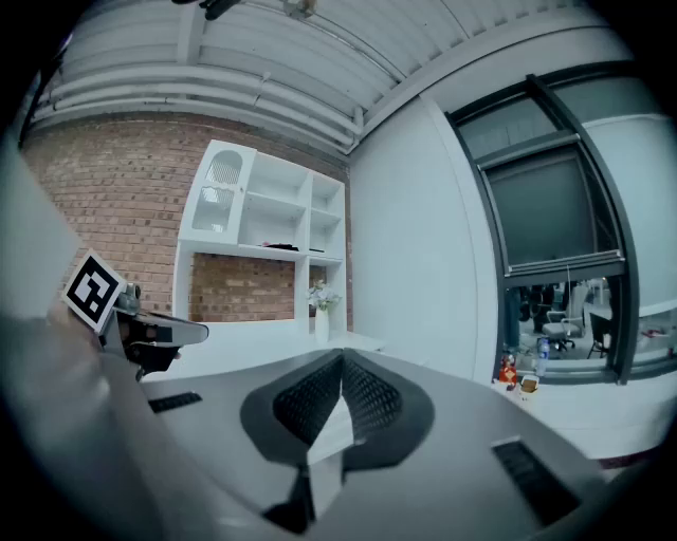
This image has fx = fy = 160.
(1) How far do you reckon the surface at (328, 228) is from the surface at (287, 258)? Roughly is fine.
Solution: Best guess: 44 cm.
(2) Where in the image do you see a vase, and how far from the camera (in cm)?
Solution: (321, 320), 81 cm
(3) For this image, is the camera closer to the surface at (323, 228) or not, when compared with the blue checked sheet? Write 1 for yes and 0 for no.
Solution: I don't see a blue checked sheet.
